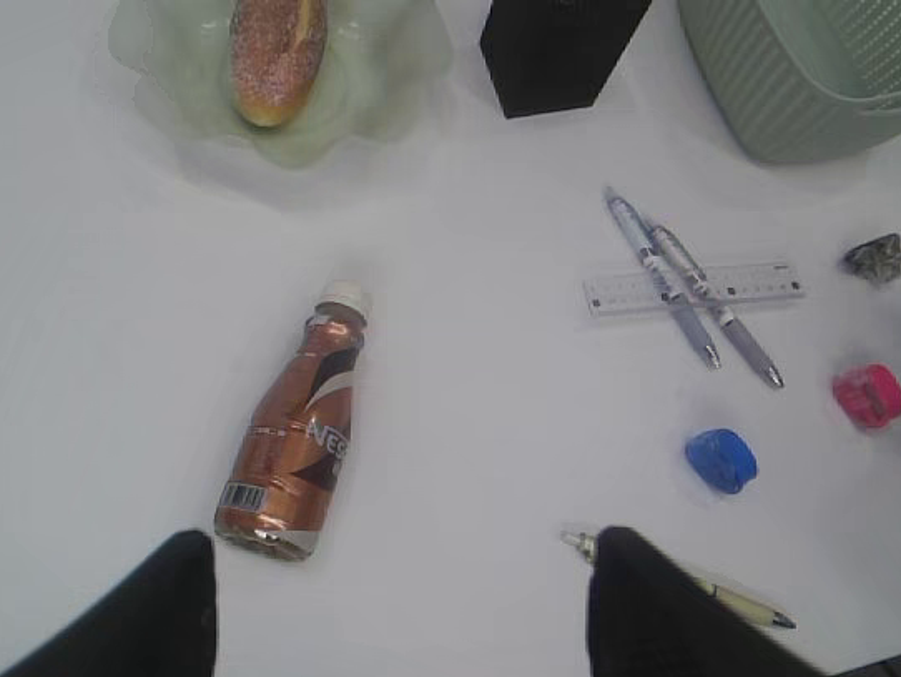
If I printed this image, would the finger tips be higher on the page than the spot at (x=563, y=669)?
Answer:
yes
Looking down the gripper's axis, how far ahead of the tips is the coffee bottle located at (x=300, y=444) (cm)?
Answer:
29.4
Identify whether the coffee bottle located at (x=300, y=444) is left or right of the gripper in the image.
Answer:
left
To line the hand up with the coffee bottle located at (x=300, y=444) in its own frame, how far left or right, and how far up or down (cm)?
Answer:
left 5.2, down 12.1
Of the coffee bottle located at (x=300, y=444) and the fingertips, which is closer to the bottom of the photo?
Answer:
the fingertips
